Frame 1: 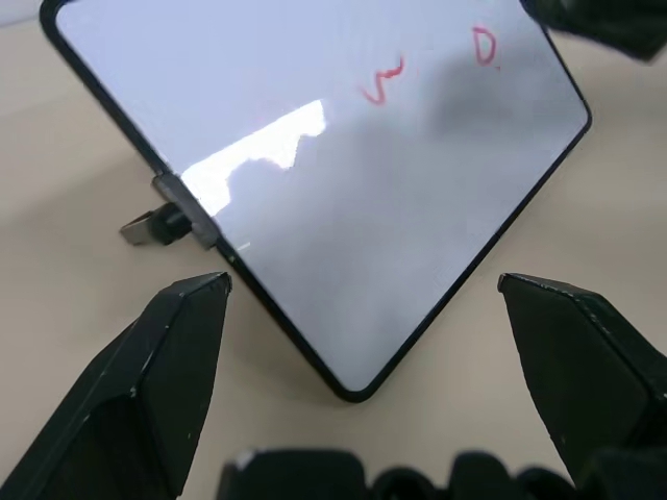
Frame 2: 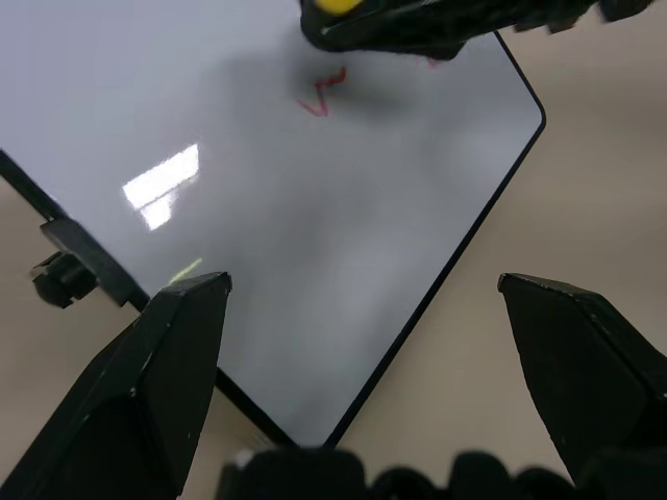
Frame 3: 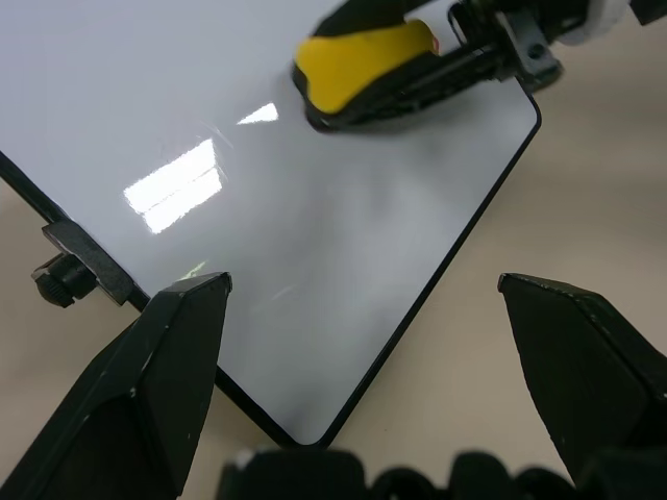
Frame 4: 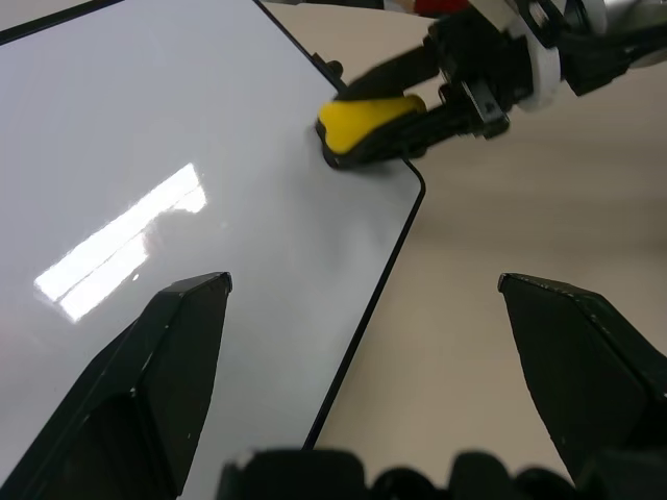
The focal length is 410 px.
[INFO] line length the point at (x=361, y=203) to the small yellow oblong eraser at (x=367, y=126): 1.7 inches
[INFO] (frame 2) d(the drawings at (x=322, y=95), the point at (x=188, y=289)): 4.7 inches
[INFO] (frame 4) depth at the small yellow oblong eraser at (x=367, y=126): 8.9 inches
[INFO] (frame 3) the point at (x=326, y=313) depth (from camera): 6.2 inches
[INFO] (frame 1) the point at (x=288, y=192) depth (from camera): 6.6 inches
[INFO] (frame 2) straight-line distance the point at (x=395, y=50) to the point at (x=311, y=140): 1.9 inches
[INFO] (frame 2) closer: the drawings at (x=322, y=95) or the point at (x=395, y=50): The point at (x=395, y=50)
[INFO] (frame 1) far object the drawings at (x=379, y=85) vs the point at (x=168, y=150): The drawings at (x=379, y=85)
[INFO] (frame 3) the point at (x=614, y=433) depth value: 2.5 inches
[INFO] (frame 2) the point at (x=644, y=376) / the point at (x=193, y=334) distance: 2.9 inches
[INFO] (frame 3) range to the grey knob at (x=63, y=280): 4.1 inches
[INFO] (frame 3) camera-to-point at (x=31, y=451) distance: 2.1 inches
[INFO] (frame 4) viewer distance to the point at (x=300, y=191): 8.5 inches
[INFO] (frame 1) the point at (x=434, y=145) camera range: 8.3 inches
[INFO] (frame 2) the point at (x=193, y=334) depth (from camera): 3.0 inches
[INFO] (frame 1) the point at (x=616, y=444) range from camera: 2.5 inches
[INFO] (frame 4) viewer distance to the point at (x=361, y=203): 9.3 inches
